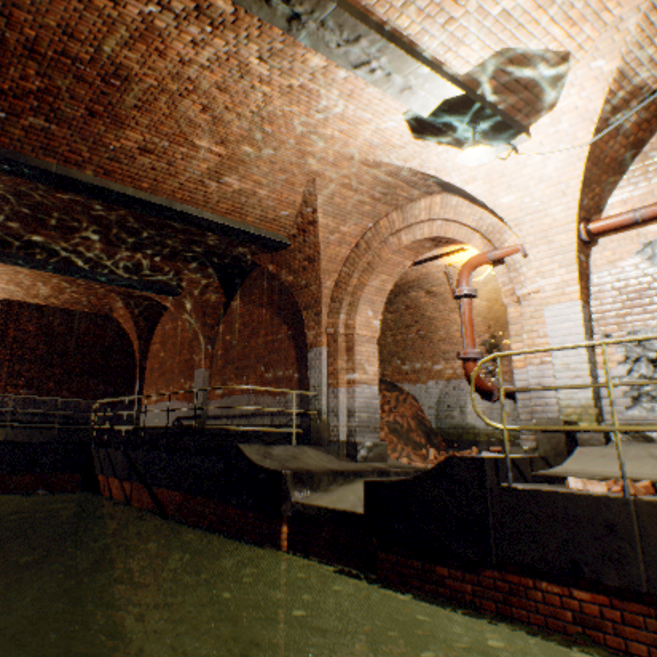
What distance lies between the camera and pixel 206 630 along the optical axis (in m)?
8.84

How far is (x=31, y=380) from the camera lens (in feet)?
50.3

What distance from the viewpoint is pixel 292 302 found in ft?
39.6

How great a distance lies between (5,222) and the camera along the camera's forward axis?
10044mm

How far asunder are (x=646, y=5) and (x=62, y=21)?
20.1 ft

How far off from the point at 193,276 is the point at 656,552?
439 inches

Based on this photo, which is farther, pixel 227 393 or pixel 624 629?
pixel 227 393

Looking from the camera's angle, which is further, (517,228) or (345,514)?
(517,228)

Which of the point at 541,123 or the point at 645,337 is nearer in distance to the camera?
the point at 645,337

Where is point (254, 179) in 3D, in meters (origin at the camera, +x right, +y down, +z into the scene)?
(-1.33, -2.61, 8.58)

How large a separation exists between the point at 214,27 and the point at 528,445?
677 centimetres

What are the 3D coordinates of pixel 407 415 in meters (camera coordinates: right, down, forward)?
(1.99, 2.26, 14.33)

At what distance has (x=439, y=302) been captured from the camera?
1445cm

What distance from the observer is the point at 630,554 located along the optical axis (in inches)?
180

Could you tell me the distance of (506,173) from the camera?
7477mm

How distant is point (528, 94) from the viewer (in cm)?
642

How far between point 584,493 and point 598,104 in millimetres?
4498

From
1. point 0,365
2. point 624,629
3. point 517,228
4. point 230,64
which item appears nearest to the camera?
point 624,629

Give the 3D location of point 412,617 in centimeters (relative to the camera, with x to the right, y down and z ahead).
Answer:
(85, 314, 602)

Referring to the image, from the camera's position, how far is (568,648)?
185 inches

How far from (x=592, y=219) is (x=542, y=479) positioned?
3676mm

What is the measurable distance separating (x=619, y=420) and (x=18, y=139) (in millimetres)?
8954

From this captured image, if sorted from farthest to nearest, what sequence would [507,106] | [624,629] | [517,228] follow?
[517,228]
[507,106]
[624,629]
